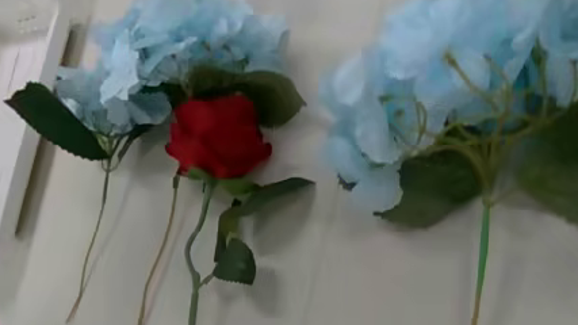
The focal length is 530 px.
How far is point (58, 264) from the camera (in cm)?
62.7
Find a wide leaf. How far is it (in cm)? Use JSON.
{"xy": [42, 110], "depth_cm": 44.2}
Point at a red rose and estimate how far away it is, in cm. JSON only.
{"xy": [225, 137], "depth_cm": 38.7}
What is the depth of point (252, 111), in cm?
39.8
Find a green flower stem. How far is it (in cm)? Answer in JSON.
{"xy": [483, 241], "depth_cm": 27.8}
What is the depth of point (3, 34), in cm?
83.2
